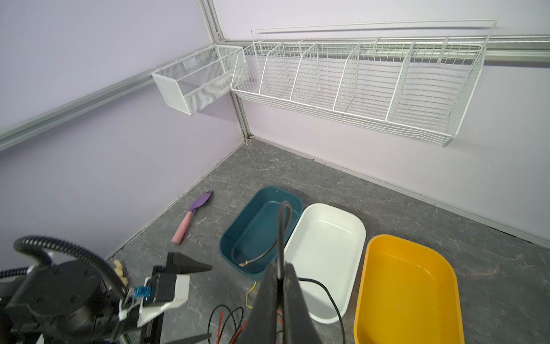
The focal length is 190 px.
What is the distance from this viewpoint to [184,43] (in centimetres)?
65.0

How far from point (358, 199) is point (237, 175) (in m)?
0.46

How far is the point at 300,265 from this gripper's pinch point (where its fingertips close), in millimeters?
453

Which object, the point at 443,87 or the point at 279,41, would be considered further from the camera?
the point at 279,41

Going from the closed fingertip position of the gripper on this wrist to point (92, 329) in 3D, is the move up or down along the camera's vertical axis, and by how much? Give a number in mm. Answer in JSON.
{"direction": "down", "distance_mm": 152}

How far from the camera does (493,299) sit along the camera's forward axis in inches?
15.61

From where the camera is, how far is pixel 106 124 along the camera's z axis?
0.55 m

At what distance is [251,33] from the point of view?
2.077ft

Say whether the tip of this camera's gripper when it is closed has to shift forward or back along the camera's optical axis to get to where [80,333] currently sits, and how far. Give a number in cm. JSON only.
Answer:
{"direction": "forward", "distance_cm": 15.2}

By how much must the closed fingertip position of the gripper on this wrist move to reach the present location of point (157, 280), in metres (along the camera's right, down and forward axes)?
(-0.159, 0.092, 0.160)

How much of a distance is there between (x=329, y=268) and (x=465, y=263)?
310 mm

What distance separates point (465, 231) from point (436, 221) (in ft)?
0.20

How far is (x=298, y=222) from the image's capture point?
515 mm

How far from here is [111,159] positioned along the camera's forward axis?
0.58 m

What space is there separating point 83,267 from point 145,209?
52.2 centimetres

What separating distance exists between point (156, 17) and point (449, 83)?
2.575ft

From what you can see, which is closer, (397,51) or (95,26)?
(397,51)

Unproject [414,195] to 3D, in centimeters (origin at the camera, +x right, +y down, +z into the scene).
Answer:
(42.1, 8.8, 59.3)

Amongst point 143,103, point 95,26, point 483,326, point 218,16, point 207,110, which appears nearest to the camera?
point 483,326

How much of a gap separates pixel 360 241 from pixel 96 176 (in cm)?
75.9

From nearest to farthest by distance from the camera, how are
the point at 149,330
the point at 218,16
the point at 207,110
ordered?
the point at 149,330, the point at 218,16, the point at 207,110

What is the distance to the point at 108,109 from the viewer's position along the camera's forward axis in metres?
0.55

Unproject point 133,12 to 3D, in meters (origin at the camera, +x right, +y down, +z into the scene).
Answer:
(-0.400, -0.393, 0.529)

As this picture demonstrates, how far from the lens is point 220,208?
67.9cm

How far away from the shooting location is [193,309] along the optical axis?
0.48m

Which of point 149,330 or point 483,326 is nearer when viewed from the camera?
point 149,330

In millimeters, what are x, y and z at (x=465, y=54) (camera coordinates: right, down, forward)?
(344, -191, 354)
